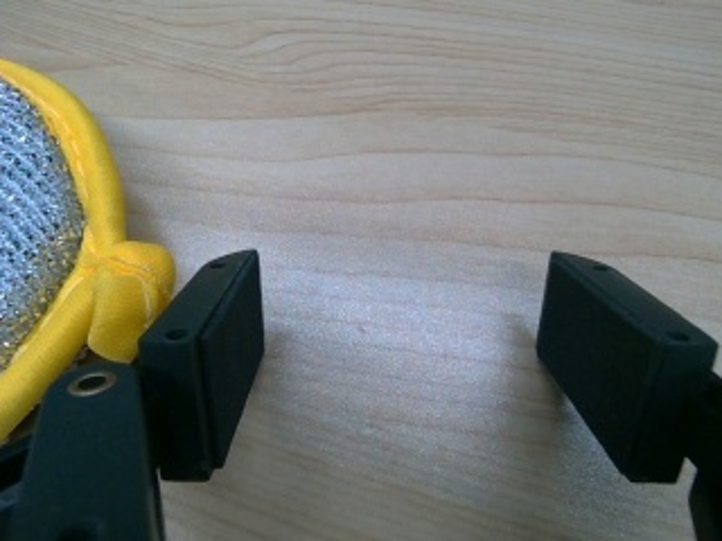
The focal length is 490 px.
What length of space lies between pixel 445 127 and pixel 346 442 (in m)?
0.090

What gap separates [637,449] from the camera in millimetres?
68

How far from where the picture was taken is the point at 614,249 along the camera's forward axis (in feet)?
0.398

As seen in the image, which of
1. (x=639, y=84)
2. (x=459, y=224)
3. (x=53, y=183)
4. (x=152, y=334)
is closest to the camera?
(x=152, y=334)

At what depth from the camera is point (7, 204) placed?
0.301 ft

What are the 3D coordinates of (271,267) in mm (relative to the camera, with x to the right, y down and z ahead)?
(-21, -1, 118)

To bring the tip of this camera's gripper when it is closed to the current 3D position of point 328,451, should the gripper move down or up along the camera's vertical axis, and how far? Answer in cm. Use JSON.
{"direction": "down", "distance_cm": 3.0}

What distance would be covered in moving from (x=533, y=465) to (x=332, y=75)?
0.120m

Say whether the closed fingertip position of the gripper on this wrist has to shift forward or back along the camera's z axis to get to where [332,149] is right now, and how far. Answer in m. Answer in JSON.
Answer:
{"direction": "forward", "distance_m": 0.023}

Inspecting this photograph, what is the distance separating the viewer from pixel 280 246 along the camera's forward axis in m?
0.121

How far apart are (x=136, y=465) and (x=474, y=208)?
3.93 inches

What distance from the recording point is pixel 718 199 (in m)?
0.129

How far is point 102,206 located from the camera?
98mm

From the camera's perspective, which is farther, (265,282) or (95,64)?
(95,64)

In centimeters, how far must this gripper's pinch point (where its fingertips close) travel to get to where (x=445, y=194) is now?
3.3

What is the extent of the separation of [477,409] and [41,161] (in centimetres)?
10.3

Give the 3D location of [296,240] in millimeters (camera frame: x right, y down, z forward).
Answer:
(-16, -8, 122)

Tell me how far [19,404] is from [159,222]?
0.184ft

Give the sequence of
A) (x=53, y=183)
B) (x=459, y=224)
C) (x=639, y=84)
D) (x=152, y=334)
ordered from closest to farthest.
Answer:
(x=152, y=334) < (x=53, y=183) < (x=459, y=224) < (x=639, y=84)

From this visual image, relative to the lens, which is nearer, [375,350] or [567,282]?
[567,282]

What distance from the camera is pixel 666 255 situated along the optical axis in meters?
0.120

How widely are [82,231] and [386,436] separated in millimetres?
73

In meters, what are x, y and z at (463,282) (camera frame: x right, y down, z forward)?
(0.024, 0.003, 0.117)

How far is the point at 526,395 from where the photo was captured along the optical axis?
104 mm

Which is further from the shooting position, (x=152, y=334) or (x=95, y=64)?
(x=95, y=64)

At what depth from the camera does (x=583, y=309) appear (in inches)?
3.15

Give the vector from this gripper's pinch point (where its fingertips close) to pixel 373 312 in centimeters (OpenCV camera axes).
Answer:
(-0.6, 0.3, 0.1)
